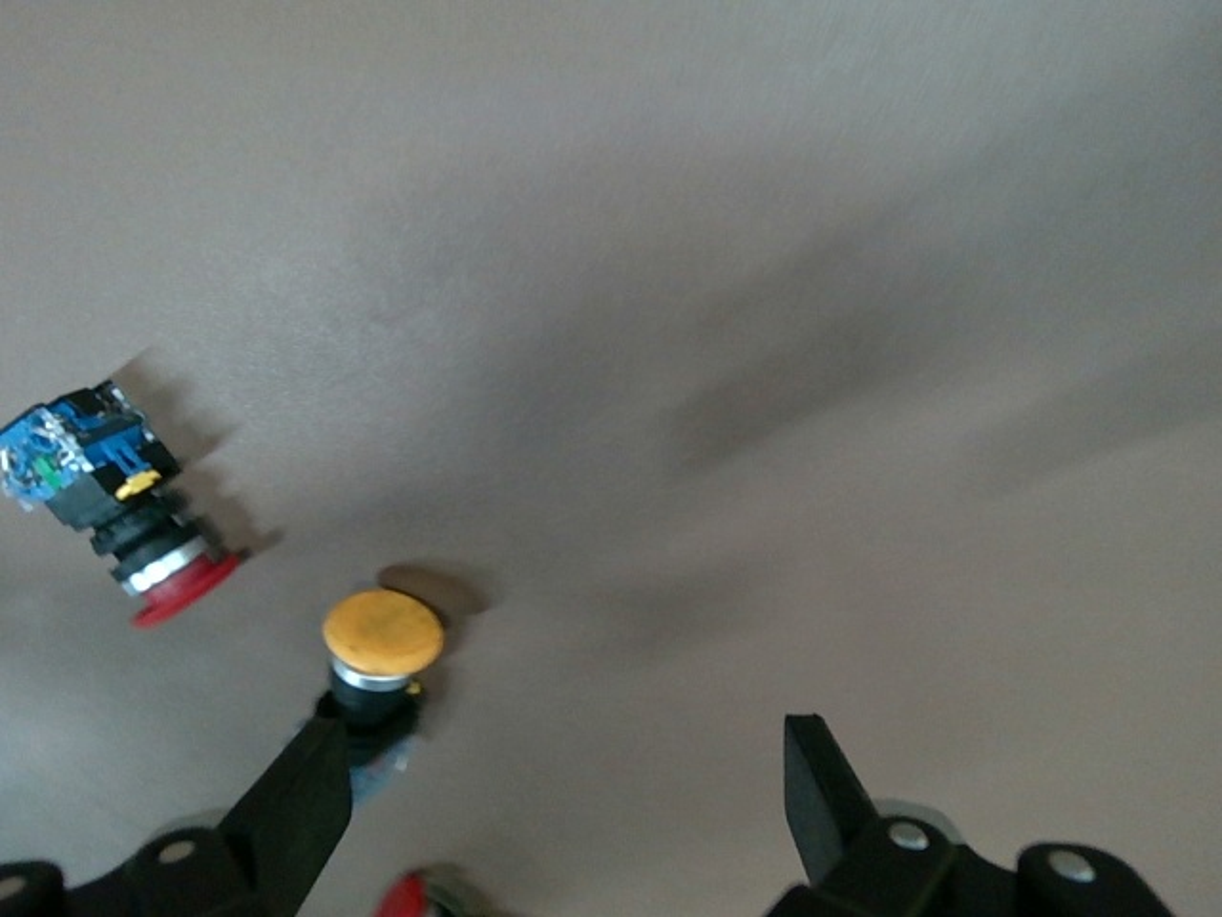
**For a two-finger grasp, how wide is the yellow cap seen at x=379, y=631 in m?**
Approximately 0.038 m.

